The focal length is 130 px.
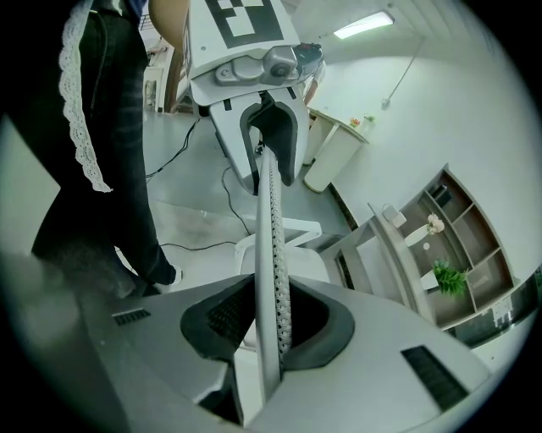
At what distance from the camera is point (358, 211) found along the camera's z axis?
3.938ft

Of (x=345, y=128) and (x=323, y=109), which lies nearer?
(x=345, y=128)

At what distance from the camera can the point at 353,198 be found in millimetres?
1280

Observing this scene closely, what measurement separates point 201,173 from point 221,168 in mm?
174

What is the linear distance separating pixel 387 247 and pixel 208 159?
1470mm

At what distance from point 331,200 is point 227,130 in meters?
1.566

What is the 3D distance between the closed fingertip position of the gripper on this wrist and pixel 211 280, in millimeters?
818

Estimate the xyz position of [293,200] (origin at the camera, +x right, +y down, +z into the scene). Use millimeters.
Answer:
(198, -122, 1152)

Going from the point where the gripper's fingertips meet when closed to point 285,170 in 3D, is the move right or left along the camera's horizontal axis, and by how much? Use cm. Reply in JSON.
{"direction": "right", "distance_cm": 2.4}

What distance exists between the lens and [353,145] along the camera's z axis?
1015 millimetres

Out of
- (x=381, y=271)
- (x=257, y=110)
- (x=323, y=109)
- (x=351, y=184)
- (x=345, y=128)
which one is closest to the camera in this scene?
(x=257, y=110)

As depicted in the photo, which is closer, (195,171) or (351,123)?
(195,171)

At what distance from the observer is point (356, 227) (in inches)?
46.51

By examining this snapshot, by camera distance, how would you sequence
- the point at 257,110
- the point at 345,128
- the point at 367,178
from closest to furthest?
the point at 257,110 < the point at 345,128 < the point at 367,178

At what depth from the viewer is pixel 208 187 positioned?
2.761 ft

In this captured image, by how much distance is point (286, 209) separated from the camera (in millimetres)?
1041

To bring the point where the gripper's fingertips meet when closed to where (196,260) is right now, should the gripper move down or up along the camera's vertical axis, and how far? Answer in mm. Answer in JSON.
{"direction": "down", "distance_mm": 260}

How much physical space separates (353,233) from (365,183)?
2.298 feet

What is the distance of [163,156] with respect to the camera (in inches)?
34.80

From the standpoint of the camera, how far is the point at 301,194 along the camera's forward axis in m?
1.272

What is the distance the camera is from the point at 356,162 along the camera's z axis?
1.277 m

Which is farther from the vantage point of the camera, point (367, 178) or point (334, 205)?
point (334, 205)

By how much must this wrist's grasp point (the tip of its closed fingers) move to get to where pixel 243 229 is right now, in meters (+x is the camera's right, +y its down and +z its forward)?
(-0.185, 0.053, 0.743)

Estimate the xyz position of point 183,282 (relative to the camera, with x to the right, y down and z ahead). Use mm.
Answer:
(-551, 425, 645)

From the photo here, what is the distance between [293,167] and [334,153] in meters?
1.268

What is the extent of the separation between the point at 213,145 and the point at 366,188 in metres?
1.670

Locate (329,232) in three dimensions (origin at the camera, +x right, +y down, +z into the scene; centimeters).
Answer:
(51.8, 16.9, 107.4)
